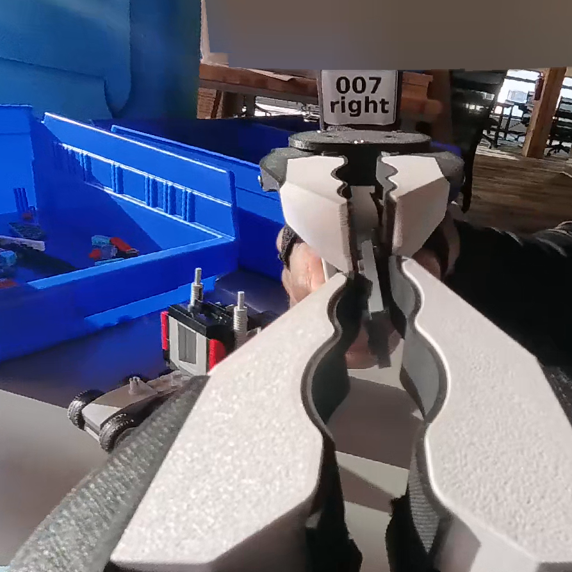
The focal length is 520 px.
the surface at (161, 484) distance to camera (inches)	3.0
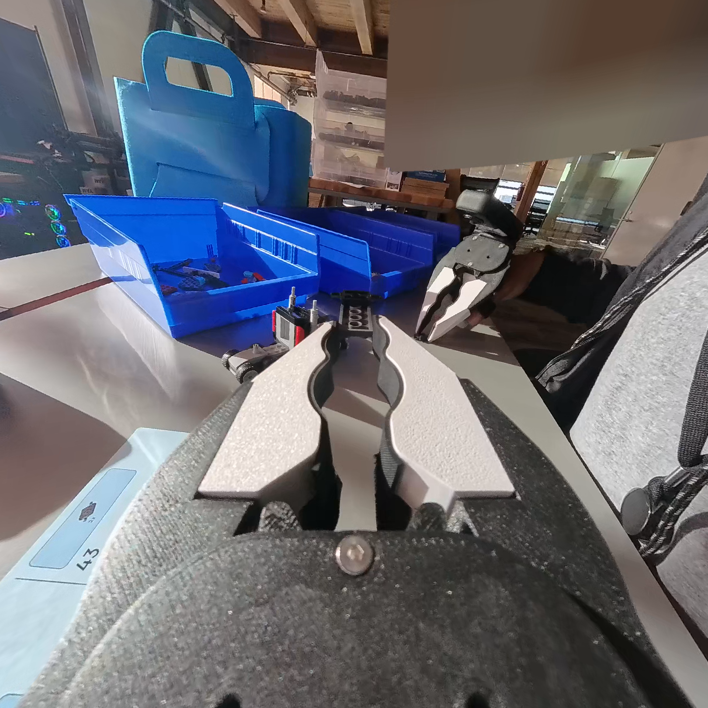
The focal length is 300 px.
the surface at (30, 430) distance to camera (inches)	8.1
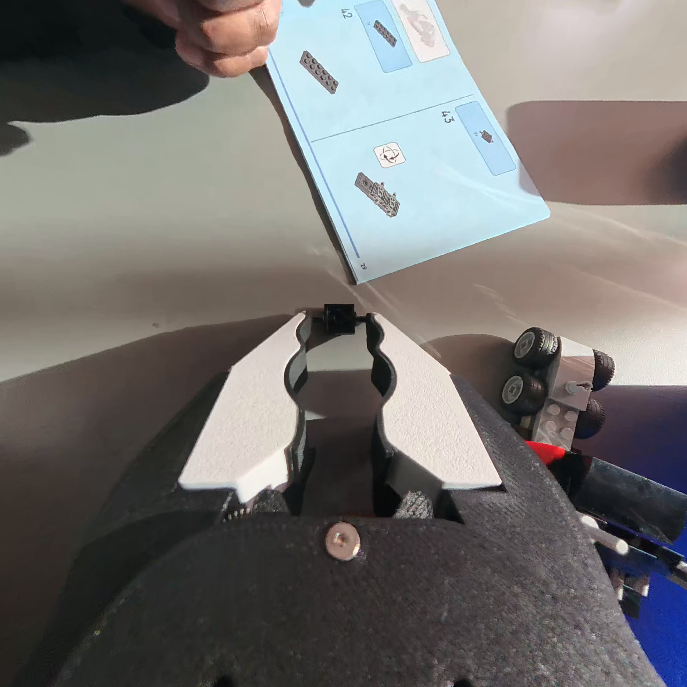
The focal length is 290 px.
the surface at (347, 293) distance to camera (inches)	6.3
